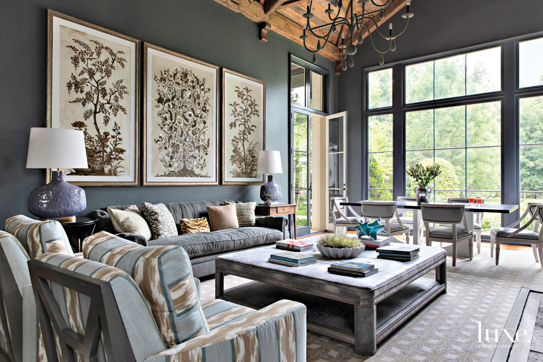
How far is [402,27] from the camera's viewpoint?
684 cm

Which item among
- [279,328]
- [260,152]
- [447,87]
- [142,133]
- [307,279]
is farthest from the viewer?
[447,87]

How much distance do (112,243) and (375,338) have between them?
5.01 feet

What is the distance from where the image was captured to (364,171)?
7.22m

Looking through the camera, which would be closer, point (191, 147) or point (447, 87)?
point (191, 147)

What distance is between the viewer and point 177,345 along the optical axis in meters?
1.03

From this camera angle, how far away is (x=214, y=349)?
1.06 m

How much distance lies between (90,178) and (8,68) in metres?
1.15

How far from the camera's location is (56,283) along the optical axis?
1069 mm

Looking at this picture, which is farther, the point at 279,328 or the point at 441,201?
the point at 441,201

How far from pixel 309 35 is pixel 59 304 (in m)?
6.62

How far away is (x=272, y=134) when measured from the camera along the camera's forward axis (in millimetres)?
5820

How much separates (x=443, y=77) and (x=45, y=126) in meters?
6.35

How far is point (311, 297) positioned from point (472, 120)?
517cm

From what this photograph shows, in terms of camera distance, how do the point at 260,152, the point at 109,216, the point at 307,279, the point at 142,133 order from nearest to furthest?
the point at 307,279 → the point at 109,216 → the point at 142,133 → the point at 260,152

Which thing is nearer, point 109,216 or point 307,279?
point 307,279

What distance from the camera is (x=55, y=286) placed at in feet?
3.64

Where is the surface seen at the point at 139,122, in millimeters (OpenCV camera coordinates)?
(-1507, -669, 3914)

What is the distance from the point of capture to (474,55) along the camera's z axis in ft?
19.9

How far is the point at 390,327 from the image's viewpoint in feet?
7.02

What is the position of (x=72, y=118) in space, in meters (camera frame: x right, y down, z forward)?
(-1.94, -0.61, 3.33)

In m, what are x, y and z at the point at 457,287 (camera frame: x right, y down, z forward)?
(1.79, 1.03, 3.31)

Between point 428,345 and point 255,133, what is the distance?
3950 millimetres
